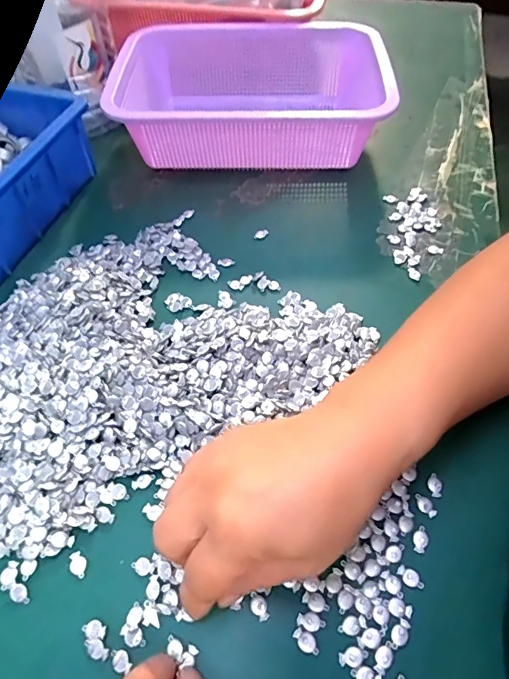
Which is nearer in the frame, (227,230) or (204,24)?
(227,230)

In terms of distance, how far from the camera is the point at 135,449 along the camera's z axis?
0.926 feet

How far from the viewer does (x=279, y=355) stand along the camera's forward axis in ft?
1.039

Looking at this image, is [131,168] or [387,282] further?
[131,168]

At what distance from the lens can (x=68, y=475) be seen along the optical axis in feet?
0.877

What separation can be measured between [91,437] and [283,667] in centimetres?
16.3

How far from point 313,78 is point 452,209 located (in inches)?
9.11

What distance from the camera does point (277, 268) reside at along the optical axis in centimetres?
37.9

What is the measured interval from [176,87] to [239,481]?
0.480 m

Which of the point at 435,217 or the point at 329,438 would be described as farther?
the point at 435,217

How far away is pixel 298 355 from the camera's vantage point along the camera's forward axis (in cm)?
31.8

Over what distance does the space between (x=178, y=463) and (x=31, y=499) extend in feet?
0.276

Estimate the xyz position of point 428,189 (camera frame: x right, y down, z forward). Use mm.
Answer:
(168, -145, 439)

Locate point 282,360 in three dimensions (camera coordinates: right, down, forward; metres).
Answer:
(0.020, 0.014, 0.316)

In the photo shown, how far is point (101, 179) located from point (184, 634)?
1.313 feet

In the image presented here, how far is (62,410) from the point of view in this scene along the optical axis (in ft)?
0.921

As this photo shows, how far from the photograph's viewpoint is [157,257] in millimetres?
384

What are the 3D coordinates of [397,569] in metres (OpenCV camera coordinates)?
(0.077, 0.124, 0.246)

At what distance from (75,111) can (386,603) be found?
0.440m

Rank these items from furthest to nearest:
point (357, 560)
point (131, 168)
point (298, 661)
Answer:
point (131, 168), point (357, 560), point (298, 661)

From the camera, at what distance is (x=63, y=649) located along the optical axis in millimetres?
230

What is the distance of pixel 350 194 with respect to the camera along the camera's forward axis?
1.432 feet

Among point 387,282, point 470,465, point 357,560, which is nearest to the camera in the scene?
point 357,560
